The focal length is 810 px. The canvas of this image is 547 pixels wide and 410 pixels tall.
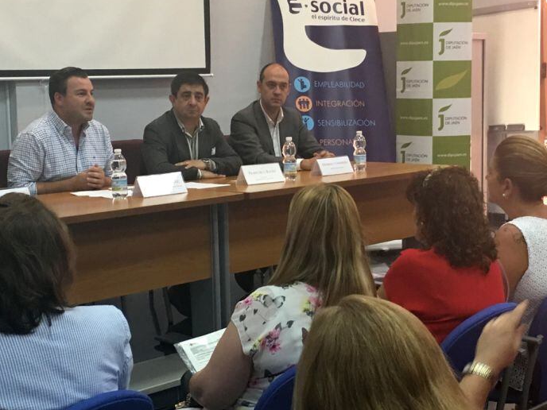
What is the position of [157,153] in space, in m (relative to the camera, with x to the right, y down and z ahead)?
(-0.61, -0.27, 4.25)

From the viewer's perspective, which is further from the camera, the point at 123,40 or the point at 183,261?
the point at 123,40

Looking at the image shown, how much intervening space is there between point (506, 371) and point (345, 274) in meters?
0.67

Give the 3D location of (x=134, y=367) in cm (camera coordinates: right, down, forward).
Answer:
(-54, 63, 315)

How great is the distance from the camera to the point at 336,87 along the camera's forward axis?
6.26 metres

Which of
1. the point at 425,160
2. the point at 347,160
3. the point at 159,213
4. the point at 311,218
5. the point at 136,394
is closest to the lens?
the point at 136,394

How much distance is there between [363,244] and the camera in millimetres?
1877

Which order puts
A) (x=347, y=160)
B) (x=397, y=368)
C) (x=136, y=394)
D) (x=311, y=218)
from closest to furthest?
(x=397, y=368) < (x=136, y=394) < (x=311, y=218) < (x=347, y=160)

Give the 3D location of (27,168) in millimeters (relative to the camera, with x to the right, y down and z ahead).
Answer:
(-1161, -175, 3796)

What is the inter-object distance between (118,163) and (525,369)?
6.87ft

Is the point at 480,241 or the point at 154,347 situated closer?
the point at 480,241

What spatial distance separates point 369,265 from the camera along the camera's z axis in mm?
1910

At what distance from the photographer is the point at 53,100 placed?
390 cm

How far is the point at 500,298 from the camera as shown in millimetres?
2208

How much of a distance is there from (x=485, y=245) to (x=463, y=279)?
0.12 metres

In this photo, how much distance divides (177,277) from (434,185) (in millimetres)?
1404

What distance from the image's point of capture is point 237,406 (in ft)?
5.88

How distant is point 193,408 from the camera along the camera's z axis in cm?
195

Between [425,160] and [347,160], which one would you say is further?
[425,160]

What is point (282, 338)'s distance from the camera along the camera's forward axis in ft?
5.66

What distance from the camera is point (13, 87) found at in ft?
15.2

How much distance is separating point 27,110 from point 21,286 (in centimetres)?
344

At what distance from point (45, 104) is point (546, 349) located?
3.39 meters
